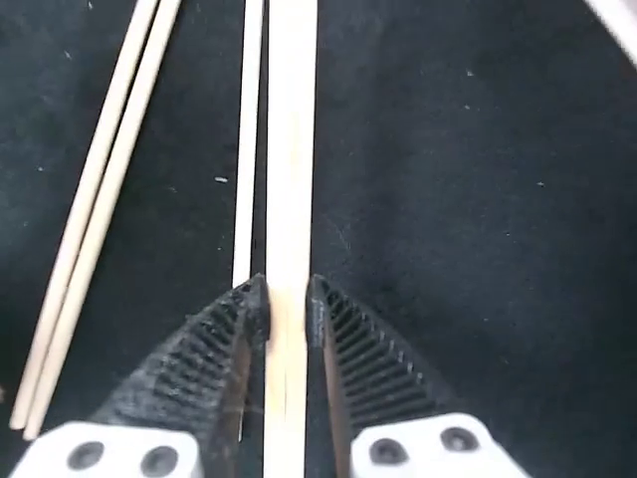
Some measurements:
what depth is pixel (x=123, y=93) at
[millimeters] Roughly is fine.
It's 170mm away.

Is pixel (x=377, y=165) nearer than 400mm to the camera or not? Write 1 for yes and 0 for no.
1

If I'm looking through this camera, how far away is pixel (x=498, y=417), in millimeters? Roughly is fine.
The depth is 168mm.

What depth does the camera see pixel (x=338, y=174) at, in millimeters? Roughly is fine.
Around 168mm.

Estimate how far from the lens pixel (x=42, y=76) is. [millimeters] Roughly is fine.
About 171mm from the camera.

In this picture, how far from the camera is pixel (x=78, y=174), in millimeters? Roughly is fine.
171mm from the camera.

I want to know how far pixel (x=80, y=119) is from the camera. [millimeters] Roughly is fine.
171mm from the camera.

